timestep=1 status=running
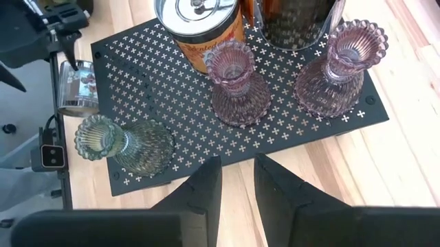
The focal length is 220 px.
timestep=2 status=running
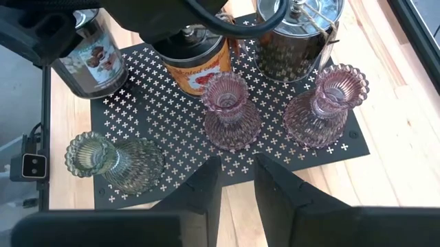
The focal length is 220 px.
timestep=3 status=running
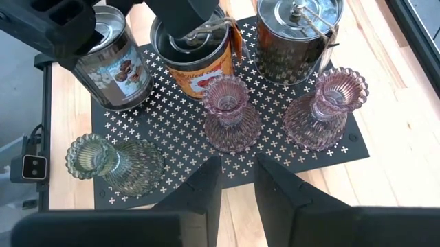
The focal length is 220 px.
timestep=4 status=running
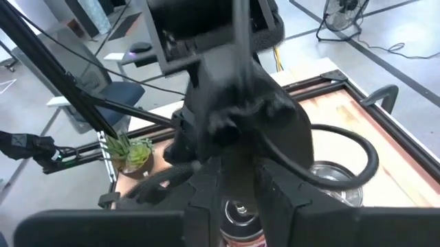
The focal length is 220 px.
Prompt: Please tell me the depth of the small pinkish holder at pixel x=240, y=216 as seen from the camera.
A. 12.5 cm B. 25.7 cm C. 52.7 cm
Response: B.

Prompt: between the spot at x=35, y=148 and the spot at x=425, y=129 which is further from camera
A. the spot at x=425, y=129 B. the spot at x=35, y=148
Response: A.

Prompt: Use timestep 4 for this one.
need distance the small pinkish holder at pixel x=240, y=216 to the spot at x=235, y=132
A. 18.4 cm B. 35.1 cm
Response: A.

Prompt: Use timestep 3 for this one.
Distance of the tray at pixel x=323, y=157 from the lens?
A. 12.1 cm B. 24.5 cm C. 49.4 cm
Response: B.

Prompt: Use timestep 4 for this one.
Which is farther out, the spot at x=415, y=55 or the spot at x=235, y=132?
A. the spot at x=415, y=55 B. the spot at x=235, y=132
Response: A.

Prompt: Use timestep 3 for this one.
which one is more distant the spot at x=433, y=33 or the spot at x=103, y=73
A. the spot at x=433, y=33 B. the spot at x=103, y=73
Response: A.

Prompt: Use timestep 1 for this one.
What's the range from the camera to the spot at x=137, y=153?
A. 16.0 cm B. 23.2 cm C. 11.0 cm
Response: B.

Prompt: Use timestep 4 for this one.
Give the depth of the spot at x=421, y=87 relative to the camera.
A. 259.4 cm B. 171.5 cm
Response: B.

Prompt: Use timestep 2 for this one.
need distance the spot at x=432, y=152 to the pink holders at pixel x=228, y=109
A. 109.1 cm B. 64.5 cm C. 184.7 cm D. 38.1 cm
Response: D.

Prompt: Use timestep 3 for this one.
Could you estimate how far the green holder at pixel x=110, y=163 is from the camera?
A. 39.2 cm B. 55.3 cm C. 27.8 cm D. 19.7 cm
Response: D.

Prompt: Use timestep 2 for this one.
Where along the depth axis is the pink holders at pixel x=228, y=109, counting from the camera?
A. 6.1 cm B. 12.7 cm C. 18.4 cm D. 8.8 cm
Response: C.

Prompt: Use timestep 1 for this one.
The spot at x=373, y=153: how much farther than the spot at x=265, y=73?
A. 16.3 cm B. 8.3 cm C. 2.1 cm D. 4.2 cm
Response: B.

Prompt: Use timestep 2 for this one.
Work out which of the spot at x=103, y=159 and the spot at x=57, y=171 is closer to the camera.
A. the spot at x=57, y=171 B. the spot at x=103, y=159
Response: B.

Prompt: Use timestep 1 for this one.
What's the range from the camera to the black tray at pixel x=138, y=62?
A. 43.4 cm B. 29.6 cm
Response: B.

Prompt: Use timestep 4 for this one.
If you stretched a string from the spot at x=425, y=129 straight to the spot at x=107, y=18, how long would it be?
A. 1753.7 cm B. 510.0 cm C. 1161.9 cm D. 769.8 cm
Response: B.

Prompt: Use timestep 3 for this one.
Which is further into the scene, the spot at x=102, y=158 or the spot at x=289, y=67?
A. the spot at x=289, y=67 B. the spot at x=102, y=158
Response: A.

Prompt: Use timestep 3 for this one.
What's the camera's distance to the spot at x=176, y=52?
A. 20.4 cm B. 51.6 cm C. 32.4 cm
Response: A.

